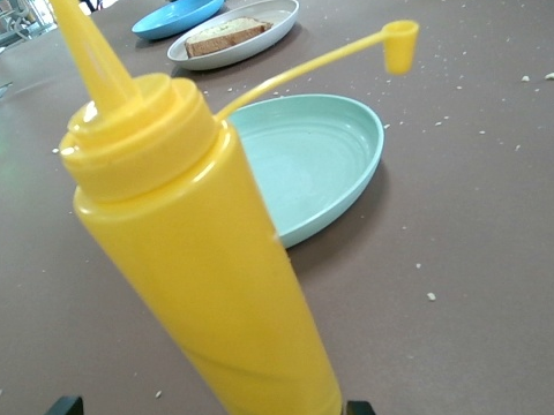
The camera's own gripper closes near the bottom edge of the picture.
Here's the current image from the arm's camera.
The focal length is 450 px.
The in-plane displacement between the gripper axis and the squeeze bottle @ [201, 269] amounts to 0 cm left and 6 cm up.
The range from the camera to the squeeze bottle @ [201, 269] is 11 cm.
